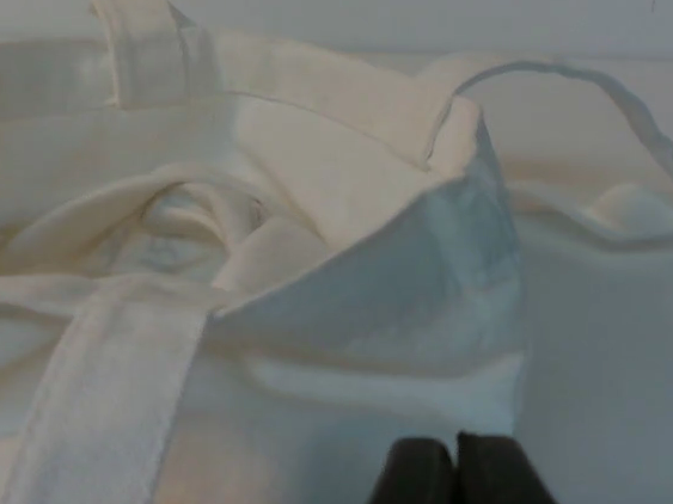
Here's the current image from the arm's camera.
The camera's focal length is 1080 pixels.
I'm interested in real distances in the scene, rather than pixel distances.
I want to know how far point 636,296 is from point 619,434. Roughly is fine.
Answer: Just about 3 inches.
When you look at this picture and think about how far things are from the camera, which would you say is nearer, the strap handle @ 589,145 or point 550,266?
Answer: Pretty sure it's point 550,266.
Point 591,105 — depth? Roughly is fine.
Answer: Around 21 inches.
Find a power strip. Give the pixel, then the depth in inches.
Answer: I don't see a power strip.
